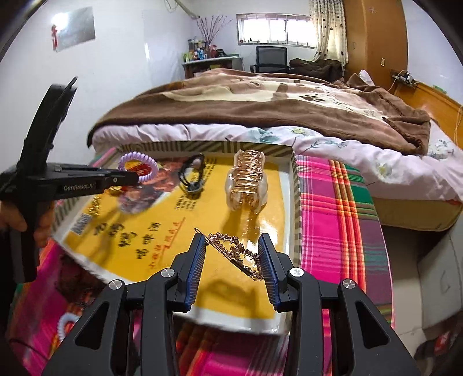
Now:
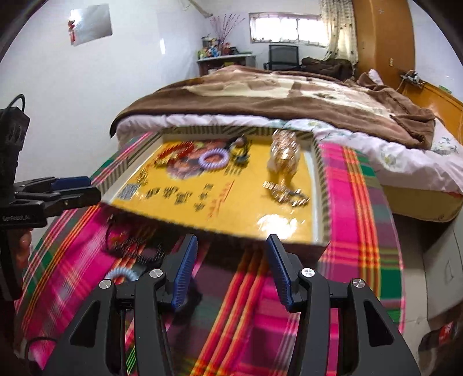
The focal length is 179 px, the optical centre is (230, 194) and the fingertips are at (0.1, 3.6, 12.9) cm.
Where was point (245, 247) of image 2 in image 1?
[186, 319]
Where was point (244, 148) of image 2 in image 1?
[199, 173]
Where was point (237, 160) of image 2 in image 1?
[189, 189]
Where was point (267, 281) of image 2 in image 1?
[211, 355]
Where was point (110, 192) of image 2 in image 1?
[65, 223]
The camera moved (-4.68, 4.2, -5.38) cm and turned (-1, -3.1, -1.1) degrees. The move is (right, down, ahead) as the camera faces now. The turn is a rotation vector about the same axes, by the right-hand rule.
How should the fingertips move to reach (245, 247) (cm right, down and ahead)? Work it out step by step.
In image 1: (186, 319)
Lens distortion: too large to triangulate
Depth by eye: about 16.9 cm
Right of the camera: about 1.5 cm
Down from the camera: about 5.3 cm
From the fingertips = (right, down, depth) - fingertips = (1.5, 5.3, 16.9) - (0.1, 3.6, 12.9) = (1.4, 1.7, 4.0) cm
Would the fingertips close on that exact spot? no
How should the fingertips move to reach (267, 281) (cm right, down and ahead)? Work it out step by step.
In image 1: (211, 355)
Lens distortion: too large to triangulate
Depth by eye: about 15.2 cm
Right of the camera: about 3.5 cm
Down from the camera: about 8.3 cm
From the fingertips = (right, down, depth) - fingertips = (3.5, 8.3, 15.2) - (0.1, 3.6, 12.9) = (3.4, 4.7, 2.3) cm
Would the fingertips close on that exact spot? no
